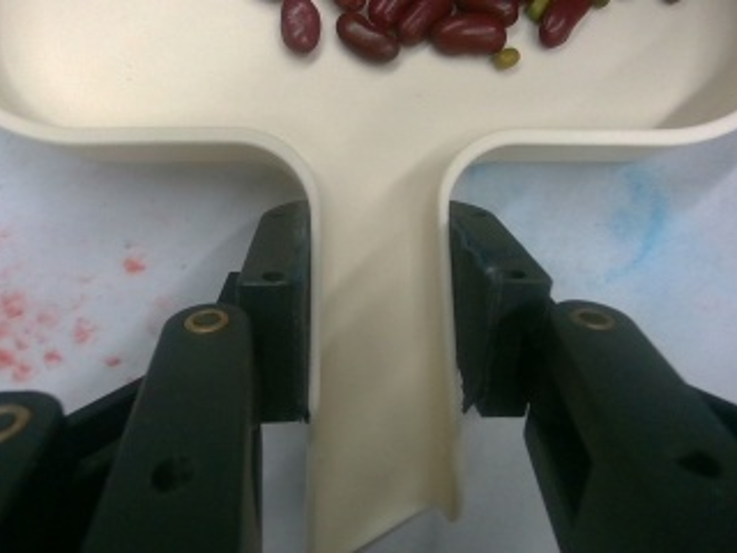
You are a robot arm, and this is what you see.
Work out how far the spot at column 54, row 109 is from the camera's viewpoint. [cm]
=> The depth is 10.0 cm.
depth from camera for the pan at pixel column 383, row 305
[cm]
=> Close to 10.1 cm.
